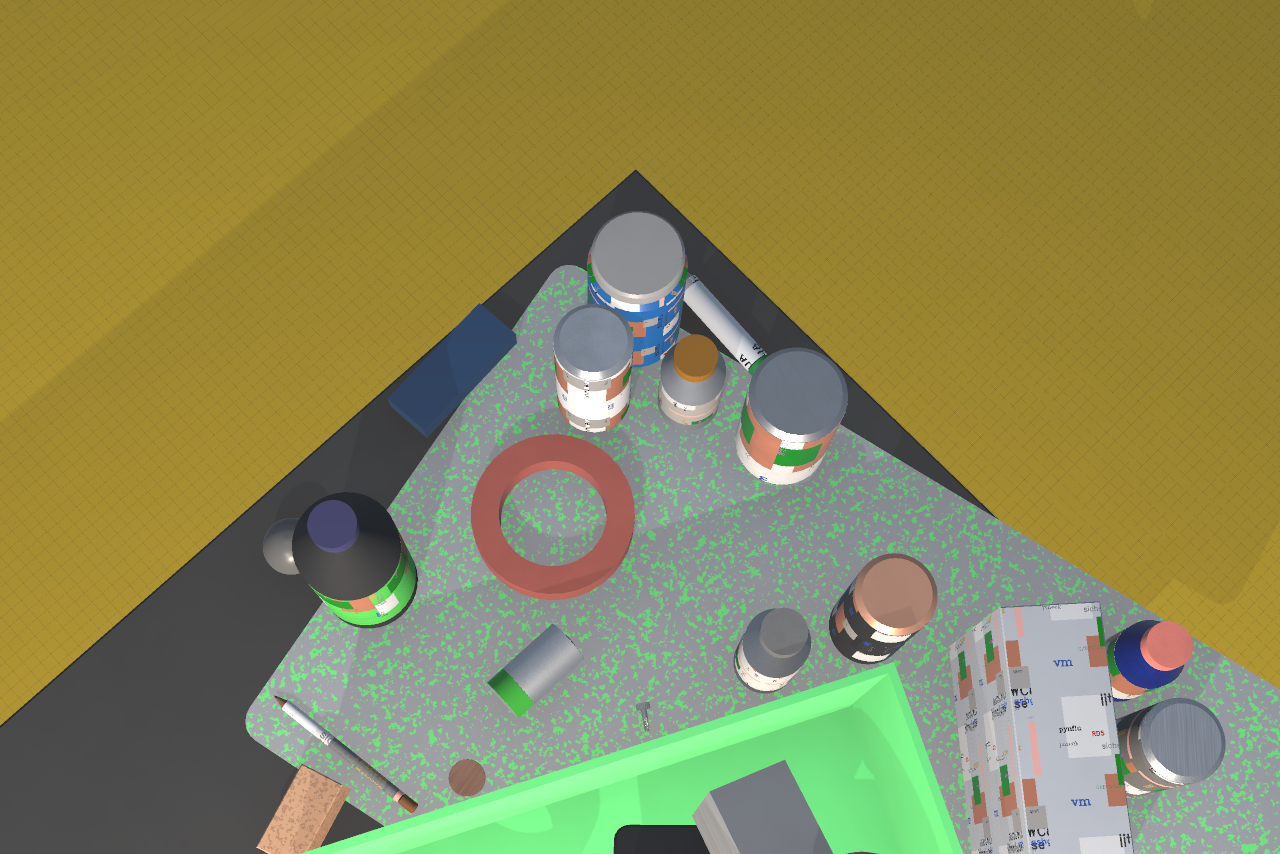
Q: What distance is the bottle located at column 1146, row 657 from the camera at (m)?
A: about 1.10 m
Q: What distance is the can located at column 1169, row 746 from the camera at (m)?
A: about 1.06 m
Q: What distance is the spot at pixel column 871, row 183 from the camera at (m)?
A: about 2.16 m
